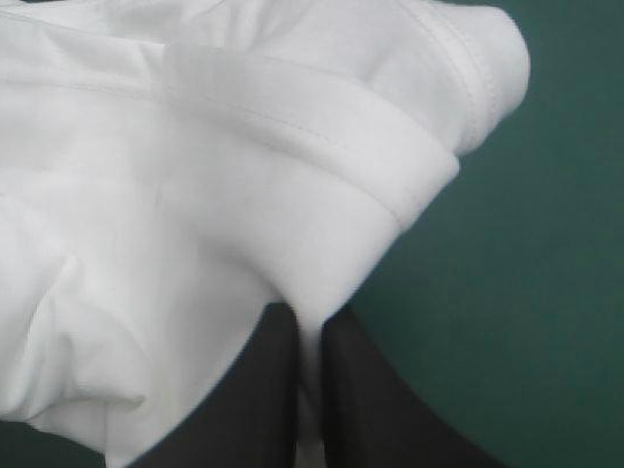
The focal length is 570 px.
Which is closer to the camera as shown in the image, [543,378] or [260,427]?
[260,427]

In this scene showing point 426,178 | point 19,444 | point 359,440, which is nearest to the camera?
point 359,440

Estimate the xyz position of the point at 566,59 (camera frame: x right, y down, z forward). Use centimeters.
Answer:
(10.9, -7.5, 24.4)

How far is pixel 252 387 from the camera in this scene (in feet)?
0.284

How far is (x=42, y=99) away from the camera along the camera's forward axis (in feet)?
0.556

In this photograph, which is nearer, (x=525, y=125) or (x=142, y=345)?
(x=142, y=345)

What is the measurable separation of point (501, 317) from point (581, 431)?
0.054 m

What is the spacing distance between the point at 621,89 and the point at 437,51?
5.90 inches

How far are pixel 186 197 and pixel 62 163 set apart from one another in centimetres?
4.3

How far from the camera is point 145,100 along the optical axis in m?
0.165

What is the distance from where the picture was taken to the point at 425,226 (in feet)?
0.793

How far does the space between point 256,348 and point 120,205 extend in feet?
0.273

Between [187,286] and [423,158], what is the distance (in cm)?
7.0

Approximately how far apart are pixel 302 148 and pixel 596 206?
0.526 feet

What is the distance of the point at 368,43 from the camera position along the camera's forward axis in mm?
139

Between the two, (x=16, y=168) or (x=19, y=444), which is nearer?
(x=16, y=168)

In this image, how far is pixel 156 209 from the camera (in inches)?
6.26

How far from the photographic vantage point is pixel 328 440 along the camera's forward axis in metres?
0.106

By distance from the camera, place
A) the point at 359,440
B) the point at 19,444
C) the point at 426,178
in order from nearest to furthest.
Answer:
the point at 359,440, the point at 426,178, the point at 19,444

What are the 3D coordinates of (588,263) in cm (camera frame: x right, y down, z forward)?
(11.4, 1.2, 24.1)

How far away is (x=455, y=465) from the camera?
67 millimetres

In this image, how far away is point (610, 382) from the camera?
24.0cm

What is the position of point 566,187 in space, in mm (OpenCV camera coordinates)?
(107, -20, 242)
